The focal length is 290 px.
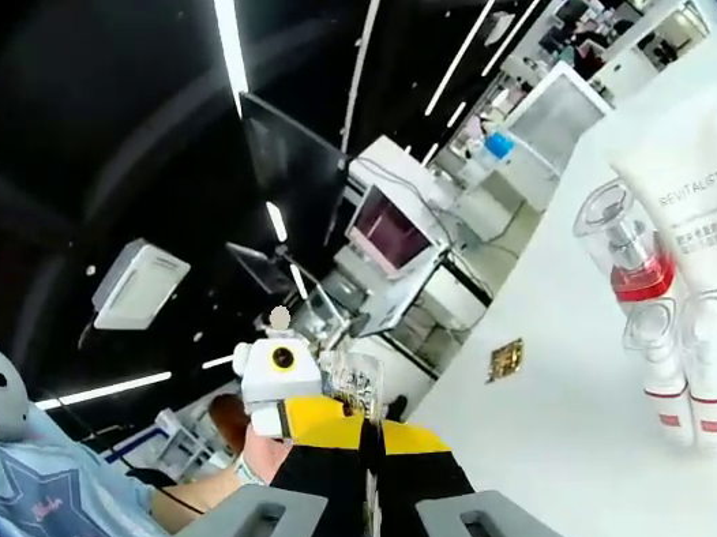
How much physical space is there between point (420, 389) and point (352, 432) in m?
1.774

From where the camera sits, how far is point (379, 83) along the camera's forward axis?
127.66 inches

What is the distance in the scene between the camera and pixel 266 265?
1510mm

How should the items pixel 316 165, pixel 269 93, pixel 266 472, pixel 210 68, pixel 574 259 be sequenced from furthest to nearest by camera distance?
pixel 269 93 > pixel 210 68 > pixel 316 165 > pixel 574 259 > pixel 266 472

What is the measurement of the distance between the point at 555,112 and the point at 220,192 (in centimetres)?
273.8

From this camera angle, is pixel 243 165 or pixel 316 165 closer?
pixel 316 165

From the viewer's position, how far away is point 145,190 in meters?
1.772

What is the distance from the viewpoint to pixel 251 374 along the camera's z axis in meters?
0.244

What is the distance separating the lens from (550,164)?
97.9 centimetres

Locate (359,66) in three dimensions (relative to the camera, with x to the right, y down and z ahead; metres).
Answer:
(-0.022, -2.272, 2.643)

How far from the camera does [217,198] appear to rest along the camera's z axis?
2.550m

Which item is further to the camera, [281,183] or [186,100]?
[186,100]

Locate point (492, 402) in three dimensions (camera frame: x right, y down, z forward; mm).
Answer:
(167, 167, 304)

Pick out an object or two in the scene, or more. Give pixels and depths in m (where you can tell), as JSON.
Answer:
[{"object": "red band", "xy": [645, 281]}, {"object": "small dark packet", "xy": [506, 359], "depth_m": 0.351}, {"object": "tall white tube", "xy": [687, 198]}]

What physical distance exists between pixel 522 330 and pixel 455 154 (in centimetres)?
473.2

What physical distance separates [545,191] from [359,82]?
2448 millimetres

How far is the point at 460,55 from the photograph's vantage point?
3644mm

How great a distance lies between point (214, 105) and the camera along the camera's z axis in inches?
71.03
